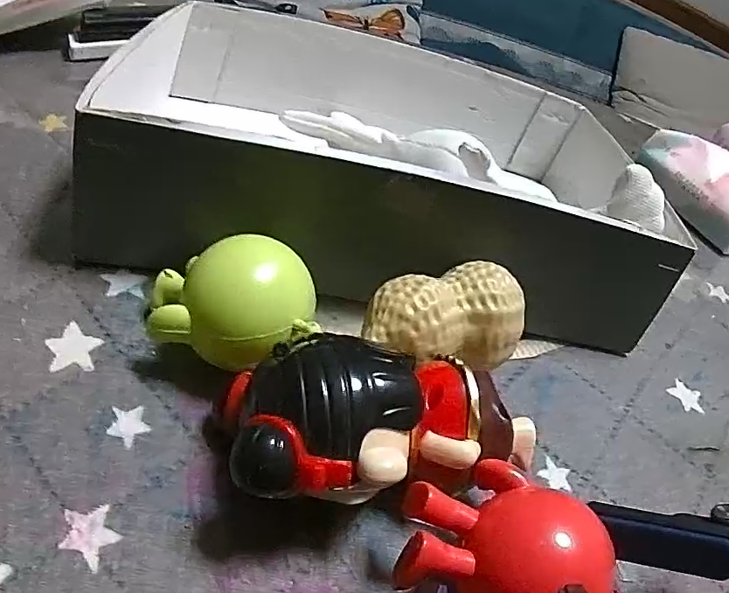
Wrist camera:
**In this photo, does the box located at (x=377, y=238) lie less than 0.1 metres from the point the shot was taken from? True or false?**
false

**Which is further into the scene, the red toy located at (x=543, y=570) or the point at (x=479, y=272)?**
the point at (x=479, y=272)

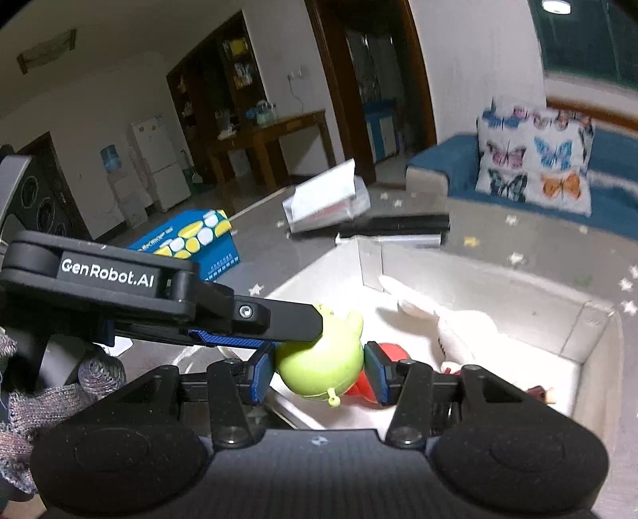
**In this photo, does the round green rubber pig toy located at (x=319, y=369) lie less than 0.2 metres from the point the shot was taken from? True or false?**
true

**Which is further into the scene, the point at (x=117, y=137) or the point at (x=265, y=202)?**
the point at (x=117, y=137)

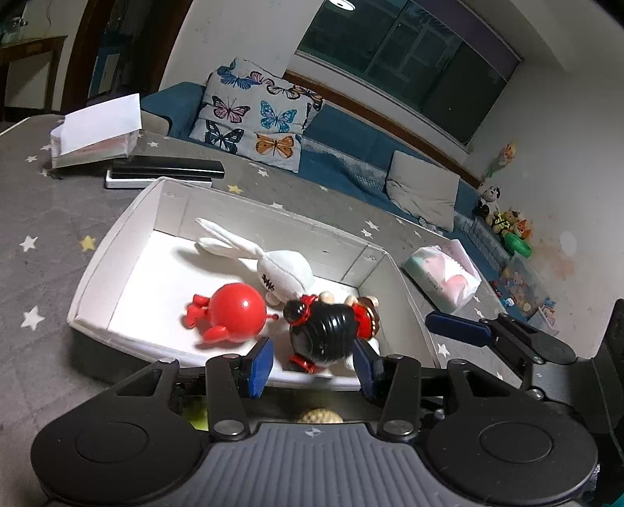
**In this photo, does the open white carton located at (x=188, y=260) lie less than 0.53 metres from the point the shot was taken from? True or false?**
true

**Which is further into the scene, the white plush bunny located at (x=273, y=269) or the white box located at (x=113, y=250)?**
the white plush bunny

